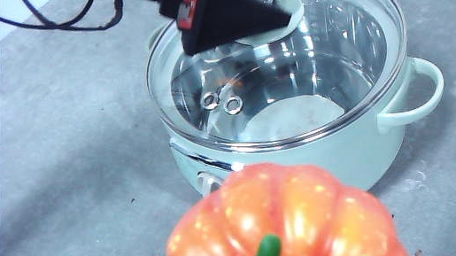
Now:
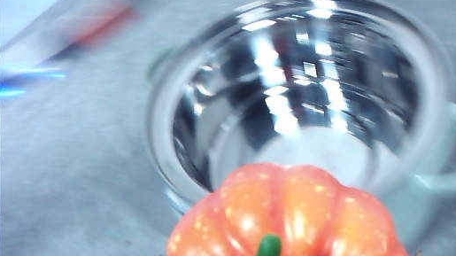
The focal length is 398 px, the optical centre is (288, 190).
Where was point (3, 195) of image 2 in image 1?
[14, 166]
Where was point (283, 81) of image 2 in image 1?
[268, 53]
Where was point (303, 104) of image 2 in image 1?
[285, 73]
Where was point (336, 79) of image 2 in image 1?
[311, 48]
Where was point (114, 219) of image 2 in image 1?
[119, 181]
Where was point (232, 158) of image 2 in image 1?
[224, 122]
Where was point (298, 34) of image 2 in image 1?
hidden
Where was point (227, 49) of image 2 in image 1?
hidden
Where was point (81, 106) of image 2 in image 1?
[83, 88]
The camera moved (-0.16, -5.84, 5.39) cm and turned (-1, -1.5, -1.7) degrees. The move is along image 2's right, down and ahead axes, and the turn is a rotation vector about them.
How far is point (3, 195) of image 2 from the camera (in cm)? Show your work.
In image 1: (14, 166)
Lens distortion: small
Corrected for the turn = (14, 166) rotated by (1, 1.5, 1.7) degrees = (30, 152)
Shift in y = 152 - 195 = -43 px
Pixels from centre = 152 - 190 = -38 px
Depth = (focal length · move down - pixels from centre · move ahead) / shift = (398 · (-5.84) - (-38) · 5.39) / (-43) = (-2324.32 - (-204.82)) / (-43) = -2119.5 / (-43) = 49.3 cm
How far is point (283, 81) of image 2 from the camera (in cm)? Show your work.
In image 1: (268, 53)
Lens distortion: small
Corrected for the turn = (268, 53) rotated by (1, 1.5, 1.7) degrees = (283, 45)
Shift in y = 45 - 81 = -36 px
Pixels from centre = 45 - 190 = -145 px
Depth = (focal length · move down - pixels from centre · move ahead) / shift = (398 · (-5.84) - (-145) · 5.39) / (-36) = (-2324.32 - (-781.55)) / (-36) = -1542.77 / (-36) = 42.9 cm
